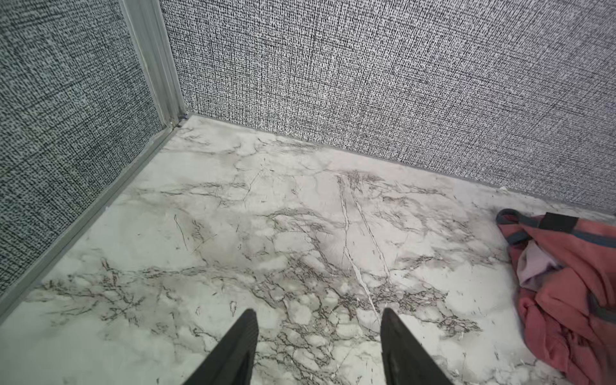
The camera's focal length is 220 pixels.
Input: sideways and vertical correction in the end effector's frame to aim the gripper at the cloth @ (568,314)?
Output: The in-plane displacement from the gripper axis to the cloth @ (568,314) amounts to 0.365 m to the right and 0.191 m down.
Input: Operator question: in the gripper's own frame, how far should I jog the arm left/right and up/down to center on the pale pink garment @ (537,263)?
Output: To center the pale pink garment @ (537,263) on the tool axis, the gripper moves 0.364 m to the right and 0.159 m down.
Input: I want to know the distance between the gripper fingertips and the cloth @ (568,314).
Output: The distance from the fingertips to the cloth @ (568,314) is 0.435 m.
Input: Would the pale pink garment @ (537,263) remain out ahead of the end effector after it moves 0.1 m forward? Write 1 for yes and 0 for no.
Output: 1
